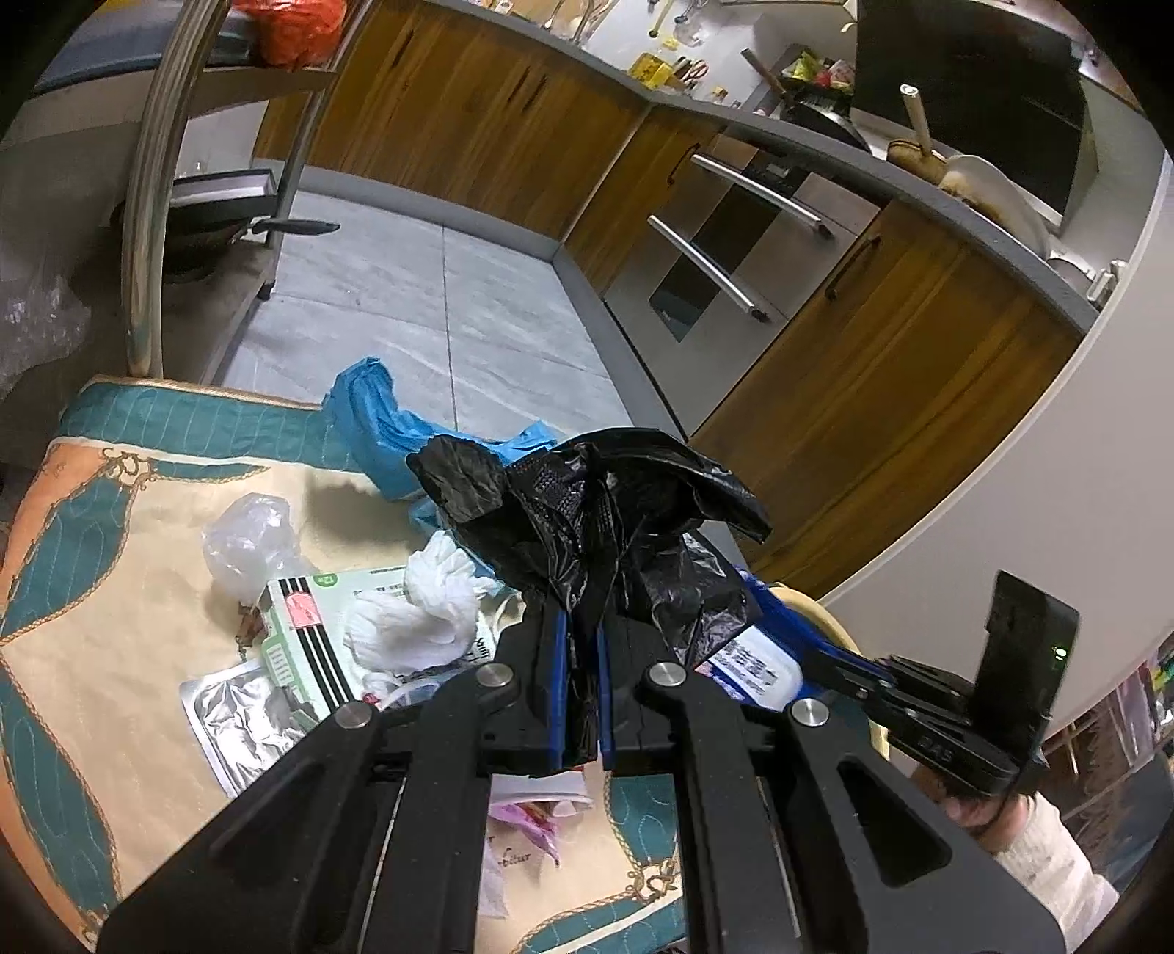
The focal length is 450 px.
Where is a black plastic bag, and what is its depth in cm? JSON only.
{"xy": [596, 518], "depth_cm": 10.5}
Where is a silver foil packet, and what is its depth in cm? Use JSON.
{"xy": [246, 720], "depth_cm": 14.7}
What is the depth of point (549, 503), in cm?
10.8
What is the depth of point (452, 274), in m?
1.14
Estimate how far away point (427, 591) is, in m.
0.21
